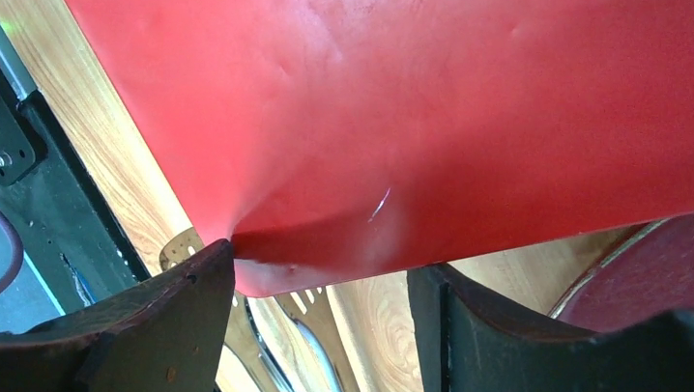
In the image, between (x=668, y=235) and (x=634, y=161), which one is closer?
(x=634, y=161)

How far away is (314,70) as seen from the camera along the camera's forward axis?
0.355 feet

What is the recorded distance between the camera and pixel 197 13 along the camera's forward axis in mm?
114

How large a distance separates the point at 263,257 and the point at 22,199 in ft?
0.943

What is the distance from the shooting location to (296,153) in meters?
0.121

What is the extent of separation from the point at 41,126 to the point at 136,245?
107mm

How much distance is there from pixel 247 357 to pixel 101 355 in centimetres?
22.7

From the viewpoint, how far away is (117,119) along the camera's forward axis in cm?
24.9

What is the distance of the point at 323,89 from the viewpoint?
0.360ft

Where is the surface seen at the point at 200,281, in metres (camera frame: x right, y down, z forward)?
(-0.040, 0.023, 0.112)

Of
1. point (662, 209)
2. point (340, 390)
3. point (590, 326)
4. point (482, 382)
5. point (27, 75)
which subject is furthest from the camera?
point (27, 75)

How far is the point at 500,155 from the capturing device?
3.95 inches

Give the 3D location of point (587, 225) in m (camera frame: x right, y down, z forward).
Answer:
(0.058, 0.007, 0.100)

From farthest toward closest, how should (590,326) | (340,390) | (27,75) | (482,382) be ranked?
(27,75) > (340,390) > (590,326) > (482,382)

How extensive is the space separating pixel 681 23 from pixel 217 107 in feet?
0.365

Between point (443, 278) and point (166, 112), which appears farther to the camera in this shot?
point (166, 112)

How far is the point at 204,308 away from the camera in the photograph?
0.372ft

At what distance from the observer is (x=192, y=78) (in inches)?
4.85

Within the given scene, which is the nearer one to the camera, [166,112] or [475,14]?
[475,14]

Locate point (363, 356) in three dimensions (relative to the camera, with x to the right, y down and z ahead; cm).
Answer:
(0.9, 9.1, 23.3)

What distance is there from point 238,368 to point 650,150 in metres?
0.276

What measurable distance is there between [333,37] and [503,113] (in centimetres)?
4.5

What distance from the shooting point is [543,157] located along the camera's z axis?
97 mm
